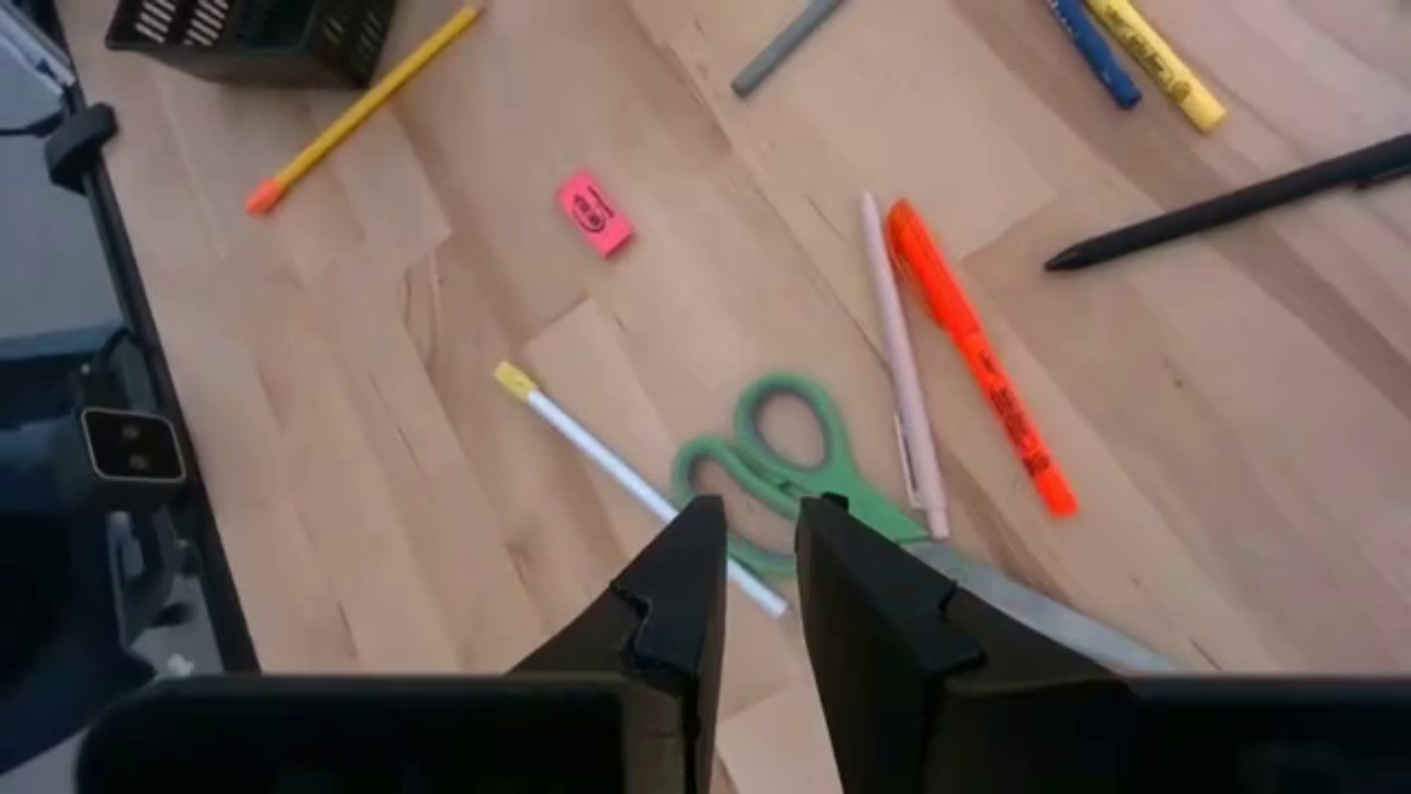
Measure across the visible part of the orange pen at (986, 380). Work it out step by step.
True size ≈ 13.5 cm
Edges: (890, 212), (1063, 514)
Apparent size = √((1063 - 890)² + (514 - 212)²) = 348 px
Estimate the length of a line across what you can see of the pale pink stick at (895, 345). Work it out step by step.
True size ≈ 14.4 cm
Edges: (864, 195), (937, 538)
Apparent size = √((937 - 864)² + (538 - 195)²) = 351 px
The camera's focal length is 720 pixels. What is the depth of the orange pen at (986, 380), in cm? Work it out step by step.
Depth = focal length · true size / apparent size = 720 · 13.5 / 348 = 27.9 cm
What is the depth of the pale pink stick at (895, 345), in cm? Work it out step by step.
Depth = focal length · true size / apparent size = 720 · 14.4 / 351 = 29.5 cm
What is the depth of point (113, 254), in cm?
45.2
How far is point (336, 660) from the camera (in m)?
0.343
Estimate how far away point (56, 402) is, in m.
0.411
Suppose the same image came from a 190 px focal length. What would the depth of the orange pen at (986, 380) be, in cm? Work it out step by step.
Depth = focal length · true size / apparent size = 190 · 13.5 / 348 = 7.4 cm
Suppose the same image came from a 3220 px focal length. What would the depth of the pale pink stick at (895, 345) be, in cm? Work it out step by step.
Depth = focal length · true size / apparent size = 3220 · 14.4 / 351 = 132.1 cm
